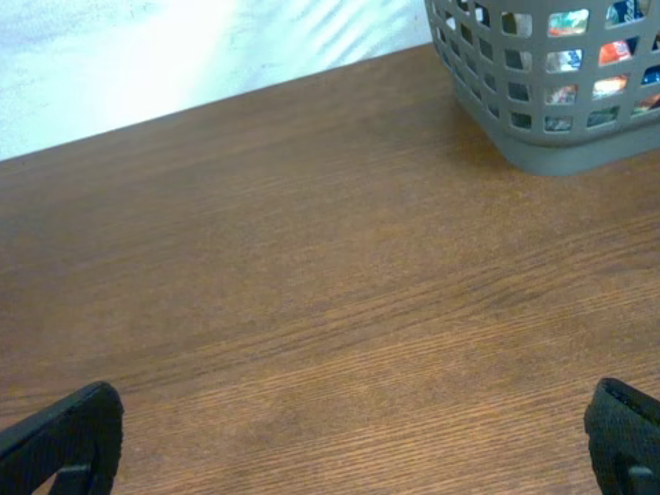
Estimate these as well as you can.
Compute the norm of the vector from the surface at (435,154) to the surface at (512,326). Reply in plain English. Answer: Roughly 0.187 metres in a straight line.
Check which of the surface at (608,182) and the surface at (77,22) is farther from the camera. Reply in plain English. Answer: The surface at (77,22) sits farther back.
The pale wall at (94,69) and the surface at (564,84): which one is nearer to the camera? Reply in plain English. Answer: It looks like the surface at (564,84) is nearer.
i need the depth for the surface at (435,154)
Reply in plain English. Answer: The depth is 0.387 metres.
How long would a straight line from the pale wall at (94,69) to the surface at (77,22) be? Reply in plain English. Answer: ~0.052 metres
camera to the surface at (418,468) distance pls
Reply in plain English. Answer: Approximately 0.211 metres.
